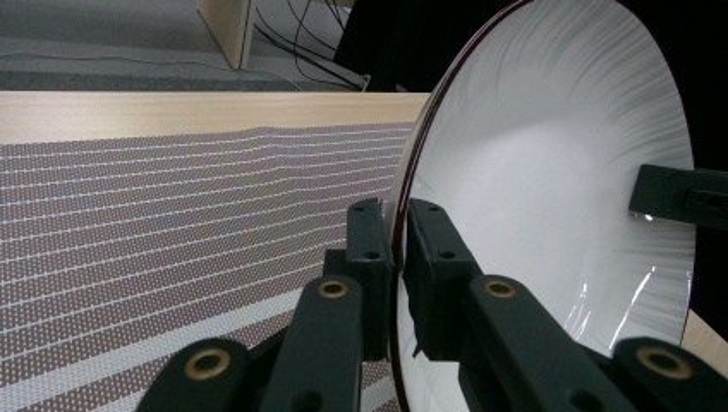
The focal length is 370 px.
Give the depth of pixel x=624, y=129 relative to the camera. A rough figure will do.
177 millimeters

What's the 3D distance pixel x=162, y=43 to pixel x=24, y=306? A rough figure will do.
1685 millimeters

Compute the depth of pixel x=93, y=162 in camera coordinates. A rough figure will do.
242 millimeters

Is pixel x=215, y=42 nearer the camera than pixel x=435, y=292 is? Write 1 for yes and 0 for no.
0

